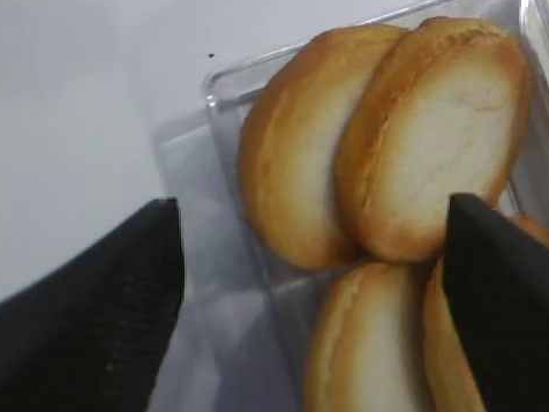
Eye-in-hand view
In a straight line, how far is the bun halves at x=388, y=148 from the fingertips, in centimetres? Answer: 7.5 cm
